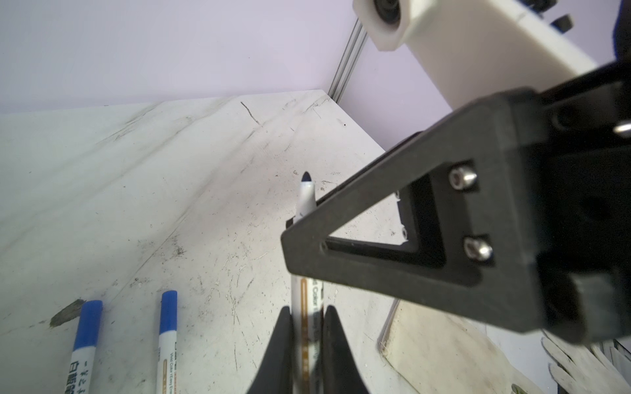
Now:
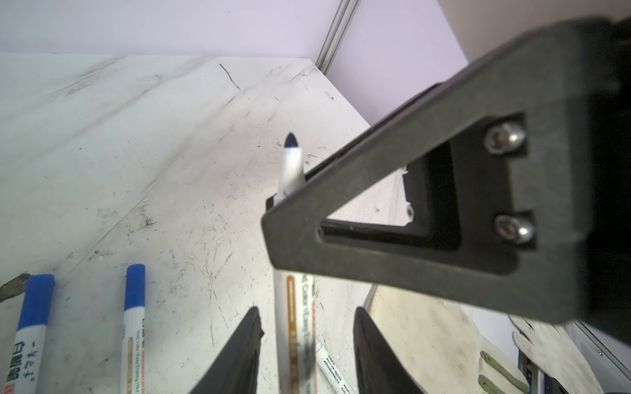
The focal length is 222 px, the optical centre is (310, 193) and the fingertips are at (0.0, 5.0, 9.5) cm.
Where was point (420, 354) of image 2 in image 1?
[444, 385]
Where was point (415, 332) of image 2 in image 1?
[437, 361]
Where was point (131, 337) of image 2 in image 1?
[166, 359]
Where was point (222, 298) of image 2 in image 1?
[244, 323]
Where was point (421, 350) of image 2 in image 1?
[444, 381]
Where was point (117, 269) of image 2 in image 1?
[153, 295]
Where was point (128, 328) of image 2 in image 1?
[163, 350]
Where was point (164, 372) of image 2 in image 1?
out of view
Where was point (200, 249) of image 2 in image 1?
[225, 275]
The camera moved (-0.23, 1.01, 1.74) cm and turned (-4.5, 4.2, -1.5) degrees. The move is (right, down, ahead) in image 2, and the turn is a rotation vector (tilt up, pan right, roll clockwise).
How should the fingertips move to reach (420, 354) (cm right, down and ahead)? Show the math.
In image 1: (444, 385)
Lens distortion: small
Corrected for the turn = (444, 385) rotated by (4.5, -4.2, 1.5) degrees = (411, 353)
Disparity in x = 411 - 420 = -9 px, too small to triangulate
Estimated depth: about 27.4 cm
Right of the camera: about 13.6 cm
Down from the camera: about 18.6 cm
Offset = (right, down, depth) - fingertips = (13.6, 18.6, 27.4) - (0.0, 5.0, 9.5) = (13.6, 13.6, 17.9) cm
Between the fingers? no
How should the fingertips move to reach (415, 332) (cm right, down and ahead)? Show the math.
In image 1: (437, 361)
Lens distortion: small
Corrected for the turn = (437, 361) rotated by (4.5, -4.2, 1.5) degrees = (407, 332)
Disparity in x = 407 - 415 = -8 px, too small to triangulate
Estimated depth: about 28.6 cm
Right of the camera: about 13.5 cm
Down from the camera: about 16.8 cm
Offset = (right, down, depth) - fingertips = (13.5, 16.8, 28.6) - (0.0, 5.0, 9.5) = (13.5, 11.8, 19.1) cm
Between the fingers? no
